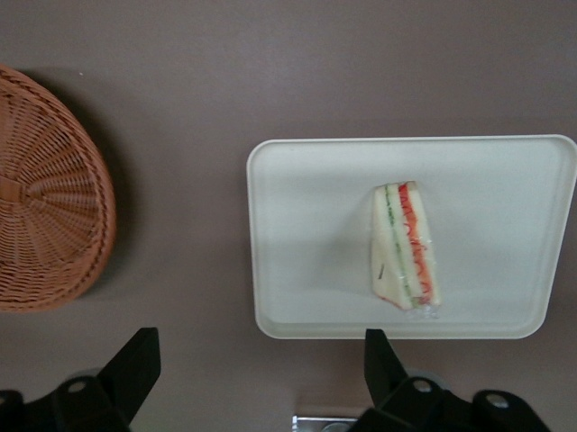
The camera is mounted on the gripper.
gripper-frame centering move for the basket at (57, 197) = 27.0 centimetres left, 3.7 centimetres up.
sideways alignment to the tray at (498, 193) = 25.7 centimetres right.
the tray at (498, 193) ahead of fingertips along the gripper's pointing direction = 25.5 centimetres.
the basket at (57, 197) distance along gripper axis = 26.9 centimetres.
